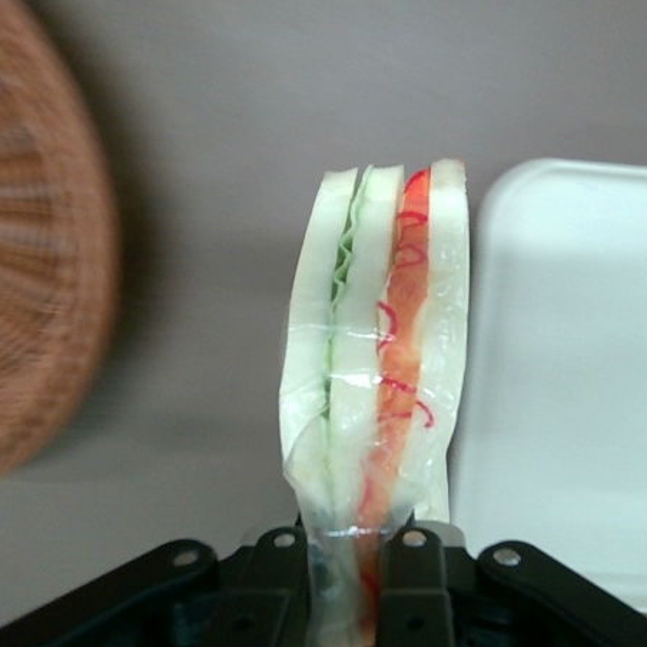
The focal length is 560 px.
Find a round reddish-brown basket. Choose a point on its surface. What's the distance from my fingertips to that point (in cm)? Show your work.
Where the fingertips would meet: pixel (366, 496), depth ≈ 16.3 cm
Round reddish-brown basket: pixel (29, 203), depth ≈ 27.0 cm
Ahead = object depth − fingertip depth = 27.0 − 16.3 = 10.7 cm
Right of the fingertips ≈ -17.3 cm
Down from the fingertips ≈ -10.8 cm
Total distance = √(ahead² + right² + down²) = √(10.7² + (-17.3)² + (-10.8)²) = 23.0 cm
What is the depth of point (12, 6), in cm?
20.8
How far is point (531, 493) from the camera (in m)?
0.33
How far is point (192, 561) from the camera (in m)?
0.11
